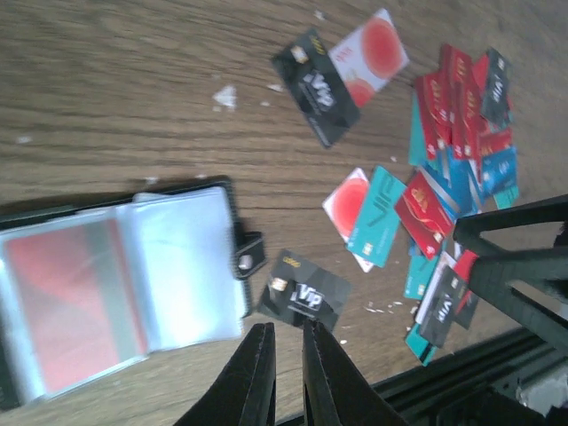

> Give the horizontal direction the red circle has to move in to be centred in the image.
Left.
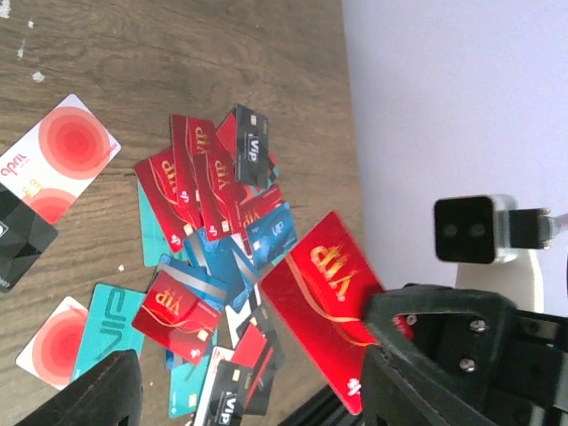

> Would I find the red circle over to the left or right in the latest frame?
Left.
